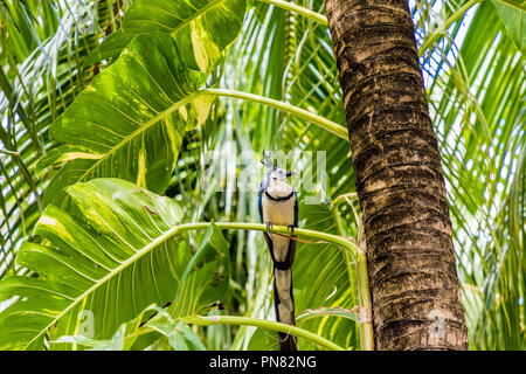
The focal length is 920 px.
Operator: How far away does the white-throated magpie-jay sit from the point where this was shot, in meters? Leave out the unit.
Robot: 1.86
